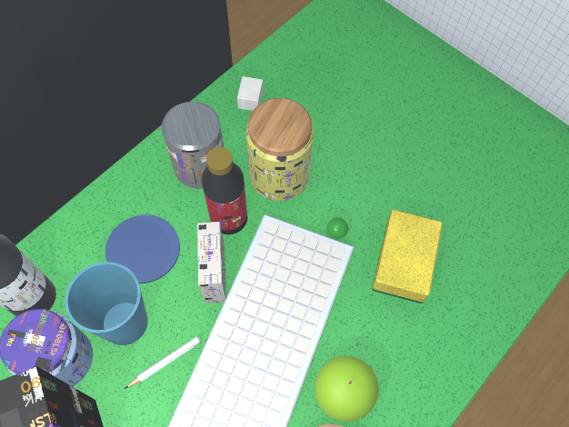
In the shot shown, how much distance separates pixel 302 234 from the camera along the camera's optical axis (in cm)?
82.1

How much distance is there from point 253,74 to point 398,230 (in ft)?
1.13

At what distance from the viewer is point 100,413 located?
2.413ft

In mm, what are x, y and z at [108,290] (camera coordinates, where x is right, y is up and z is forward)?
(-214, -94, 753)

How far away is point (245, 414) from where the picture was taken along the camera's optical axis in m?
0.72

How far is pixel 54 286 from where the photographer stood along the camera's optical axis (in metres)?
0.80

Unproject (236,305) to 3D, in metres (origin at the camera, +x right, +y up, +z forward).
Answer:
(-0.060, -0.117, 0.777)

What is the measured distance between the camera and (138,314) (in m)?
0.70

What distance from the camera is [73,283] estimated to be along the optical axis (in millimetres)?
690

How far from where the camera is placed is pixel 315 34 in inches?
38.99

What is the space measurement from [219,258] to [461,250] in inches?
13.12

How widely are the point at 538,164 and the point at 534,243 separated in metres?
0.13

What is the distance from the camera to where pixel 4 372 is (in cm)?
75.5

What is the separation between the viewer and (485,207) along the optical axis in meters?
0.86

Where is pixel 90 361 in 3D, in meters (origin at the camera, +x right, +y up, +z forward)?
(-0.235, -0.179, 0.750)
